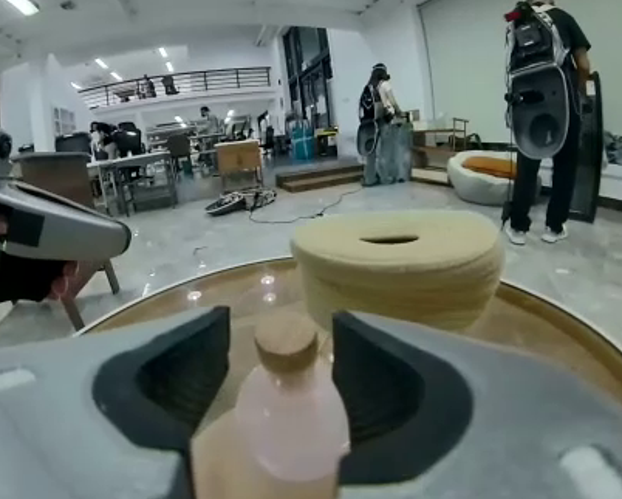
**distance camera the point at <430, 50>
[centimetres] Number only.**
256.9

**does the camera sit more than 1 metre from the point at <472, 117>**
yes

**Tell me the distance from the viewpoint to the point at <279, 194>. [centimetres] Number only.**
313.4

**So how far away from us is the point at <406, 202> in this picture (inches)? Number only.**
91.5

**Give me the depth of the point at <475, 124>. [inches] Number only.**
101.2

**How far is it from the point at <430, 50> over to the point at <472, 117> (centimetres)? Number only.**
125.8

